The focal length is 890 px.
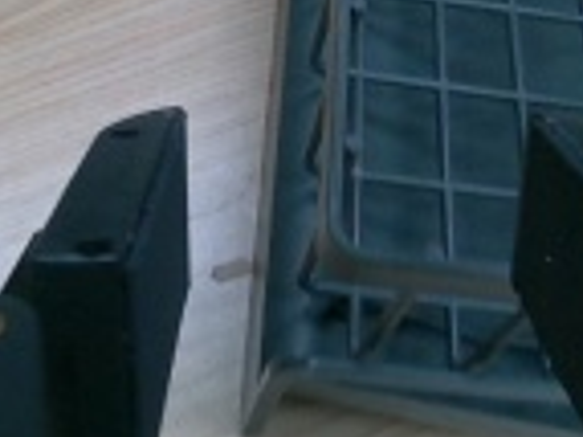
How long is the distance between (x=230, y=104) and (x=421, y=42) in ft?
0.19

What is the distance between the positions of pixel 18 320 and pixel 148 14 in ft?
0.67

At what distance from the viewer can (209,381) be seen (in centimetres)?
21.8

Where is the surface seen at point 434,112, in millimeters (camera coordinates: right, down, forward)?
(39, -30, 244)

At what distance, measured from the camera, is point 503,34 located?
10.25 inches

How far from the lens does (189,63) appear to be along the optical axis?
0.842 ft

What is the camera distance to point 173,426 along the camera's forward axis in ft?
0.69

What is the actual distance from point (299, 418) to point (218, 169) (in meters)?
0.07

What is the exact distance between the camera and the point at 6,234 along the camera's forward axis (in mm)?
224

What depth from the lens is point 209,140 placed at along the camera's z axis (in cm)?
24.6

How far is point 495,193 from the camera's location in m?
0.23

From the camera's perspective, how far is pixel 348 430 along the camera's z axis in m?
0.22

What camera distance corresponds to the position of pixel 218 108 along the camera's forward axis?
0.25 meters

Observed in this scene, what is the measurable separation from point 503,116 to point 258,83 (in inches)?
2.77

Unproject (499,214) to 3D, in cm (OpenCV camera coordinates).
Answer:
(5.4, -0.1, 23.4)

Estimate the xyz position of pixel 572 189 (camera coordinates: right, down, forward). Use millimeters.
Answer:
(28, -3, 89)
